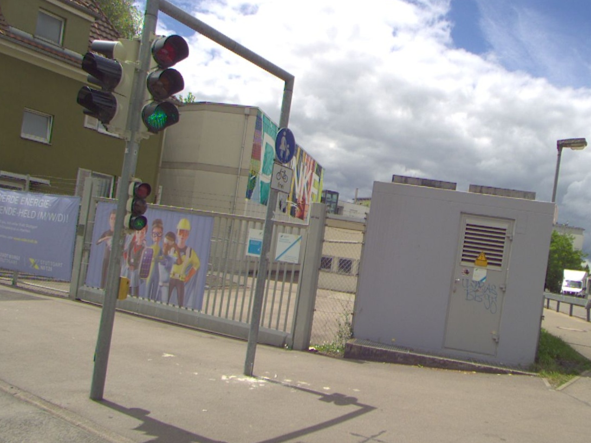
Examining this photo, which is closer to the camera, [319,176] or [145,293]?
[145,293]

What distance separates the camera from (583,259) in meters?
72.7

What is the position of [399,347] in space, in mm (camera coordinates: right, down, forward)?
(1702, 1987, 8493)

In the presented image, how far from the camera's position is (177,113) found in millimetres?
4962

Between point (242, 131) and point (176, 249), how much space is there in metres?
27.0

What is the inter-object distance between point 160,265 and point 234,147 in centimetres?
2680

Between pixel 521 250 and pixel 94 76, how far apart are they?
6.53 metres

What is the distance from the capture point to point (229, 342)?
8887 mm

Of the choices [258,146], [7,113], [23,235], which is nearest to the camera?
[23,235]

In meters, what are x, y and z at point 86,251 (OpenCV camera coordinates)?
(-4.10, 0.60, 11.27)

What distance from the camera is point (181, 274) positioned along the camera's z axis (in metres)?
10.0

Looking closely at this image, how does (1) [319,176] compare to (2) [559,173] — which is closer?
(2) [559,173]

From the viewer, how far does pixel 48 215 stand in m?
11.8

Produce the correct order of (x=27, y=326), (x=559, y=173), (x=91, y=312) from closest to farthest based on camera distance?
(x=27, y=326), (x=91, y=312), (x=559, y=173)

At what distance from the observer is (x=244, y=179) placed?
36.1m

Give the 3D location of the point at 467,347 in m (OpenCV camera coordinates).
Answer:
(2.81, 1.99, 8.36)

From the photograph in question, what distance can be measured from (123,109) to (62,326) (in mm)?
4768

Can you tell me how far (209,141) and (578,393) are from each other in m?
32.6

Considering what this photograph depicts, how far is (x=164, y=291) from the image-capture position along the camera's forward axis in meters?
10.2

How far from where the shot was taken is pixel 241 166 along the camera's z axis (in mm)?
36243

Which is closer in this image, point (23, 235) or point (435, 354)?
point (435, 354)

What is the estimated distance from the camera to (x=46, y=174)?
66.7ft

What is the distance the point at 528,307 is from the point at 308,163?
42372 millimetres
